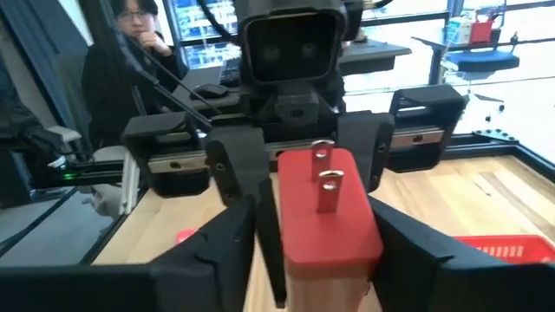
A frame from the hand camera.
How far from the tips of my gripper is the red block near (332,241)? Something like 3.1 cm.
